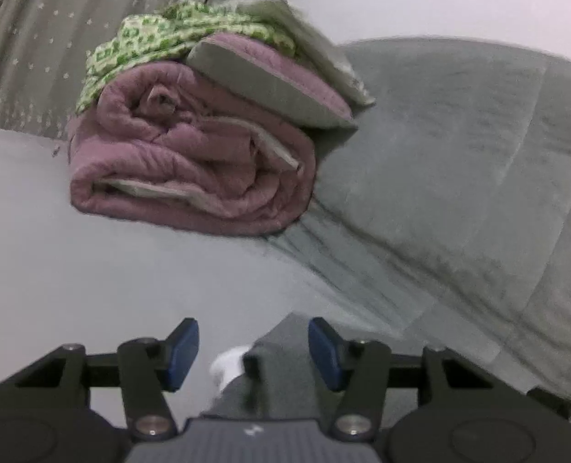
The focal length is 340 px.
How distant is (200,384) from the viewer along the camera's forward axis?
251mm

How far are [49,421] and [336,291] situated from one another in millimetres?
551

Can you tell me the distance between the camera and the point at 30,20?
3.934 ft

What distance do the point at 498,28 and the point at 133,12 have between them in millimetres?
1847

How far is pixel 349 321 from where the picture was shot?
47.6cm

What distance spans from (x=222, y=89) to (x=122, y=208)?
288 mm

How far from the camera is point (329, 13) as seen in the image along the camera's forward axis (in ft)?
3.72

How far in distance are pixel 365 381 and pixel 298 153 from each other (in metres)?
0.68

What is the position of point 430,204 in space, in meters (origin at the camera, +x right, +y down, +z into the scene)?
(0.255, -0.048, 0.566)

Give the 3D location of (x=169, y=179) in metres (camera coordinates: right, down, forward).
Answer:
(-0.205, -0.094, 0.580)

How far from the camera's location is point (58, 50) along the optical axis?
1.40 m

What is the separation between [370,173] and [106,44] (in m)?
0.76

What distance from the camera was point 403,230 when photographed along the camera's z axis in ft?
1.92

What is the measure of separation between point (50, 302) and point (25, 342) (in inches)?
2.56

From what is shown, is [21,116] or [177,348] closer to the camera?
[177,348]

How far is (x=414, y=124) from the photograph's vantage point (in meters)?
0.67

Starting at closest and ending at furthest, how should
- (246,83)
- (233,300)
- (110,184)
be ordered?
(233,300), (110,184), (246,83)

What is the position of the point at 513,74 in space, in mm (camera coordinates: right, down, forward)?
(475, -324, 534)

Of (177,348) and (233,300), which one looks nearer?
(177,348)

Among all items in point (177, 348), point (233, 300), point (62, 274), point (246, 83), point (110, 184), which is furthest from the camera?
point (246, 83)

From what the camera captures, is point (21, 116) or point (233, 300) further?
point (21, 116)

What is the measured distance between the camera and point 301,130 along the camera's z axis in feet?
2.61

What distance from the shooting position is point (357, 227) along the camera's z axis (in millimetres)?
663
